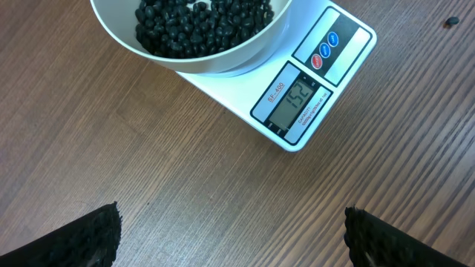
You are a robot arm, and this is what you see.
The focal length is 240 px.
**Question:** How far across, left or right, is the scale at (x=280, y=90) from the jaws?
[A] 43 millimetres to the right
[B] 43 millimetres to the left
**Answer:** A

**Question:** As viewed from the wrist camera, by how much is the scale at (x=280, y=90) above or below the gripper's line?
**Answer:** 6 millimetres up

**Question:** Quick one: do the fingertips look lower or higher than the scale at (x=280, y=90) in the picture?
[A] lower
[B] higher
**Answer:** A

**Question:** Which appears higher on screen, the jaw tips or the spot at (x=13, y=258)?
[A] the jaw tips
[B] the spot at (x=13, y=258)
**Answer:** A

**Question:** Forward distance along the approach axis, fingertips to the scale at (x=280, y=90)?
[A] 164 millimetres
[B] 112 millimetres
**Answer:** A

